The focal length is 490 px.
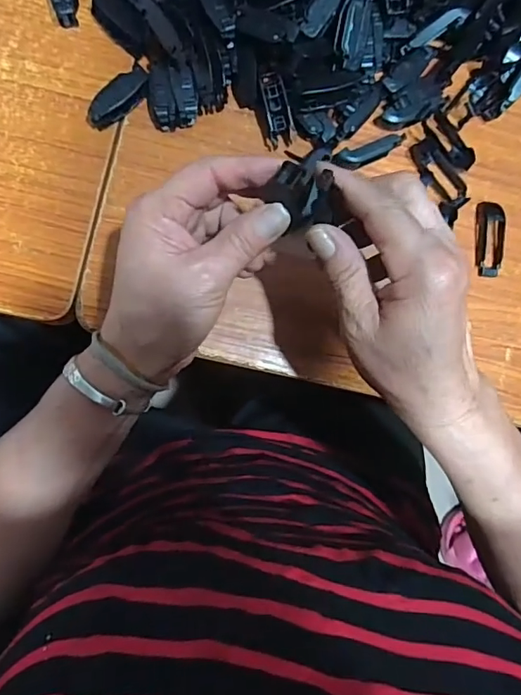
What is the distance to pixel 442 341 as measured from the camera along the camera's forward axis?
0.780 feet

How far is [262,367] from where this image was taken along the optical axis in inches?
13.66

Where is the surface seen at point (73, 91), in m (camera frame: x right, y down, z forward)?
(-0.133, -0.181, 0.341)

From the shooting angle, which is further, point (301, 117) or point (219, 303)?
point (301, 117)

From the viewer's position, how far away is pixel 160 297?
248mm

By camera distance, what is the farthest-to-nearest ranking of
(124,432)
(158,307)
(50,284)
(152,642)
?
(50,284) > (124,432) > (158,307) > (152,642)

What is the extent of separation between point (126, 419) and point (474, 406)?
19.2 cm

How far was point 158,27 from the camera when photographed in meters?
0.31

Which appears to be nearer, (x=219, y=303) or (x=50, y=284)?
(x=219, y=303)

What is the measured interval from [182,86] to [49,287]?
165 millimetres

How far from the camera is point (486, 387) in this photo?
27.3 cm

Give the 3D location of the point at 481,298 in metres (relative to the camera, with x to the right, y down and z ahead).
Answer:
(0.167, -0.038, 0.372)

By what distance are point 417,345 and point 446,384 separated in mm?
28

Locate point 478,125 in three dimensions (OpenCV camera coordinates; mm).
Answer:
(169, -173, 380)

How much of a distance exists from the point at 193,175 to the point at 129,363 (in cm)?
10.4

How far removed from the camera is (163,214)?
254 millimetres

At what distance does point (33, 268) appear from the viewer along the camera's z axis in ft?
1.09

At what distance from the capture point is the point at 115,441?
287mm

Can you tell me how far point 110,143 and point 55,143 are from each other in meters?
0.04

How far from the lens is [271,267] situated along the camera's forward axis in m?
0.35

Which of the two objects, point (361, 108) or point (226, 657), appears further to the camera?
point (361, 108)

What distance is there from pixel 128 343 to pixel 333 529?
17.1 cm

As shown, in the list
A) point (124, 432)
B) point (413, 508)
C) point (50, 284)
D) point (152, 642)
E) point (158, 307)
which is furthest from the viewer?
point (413, 508)
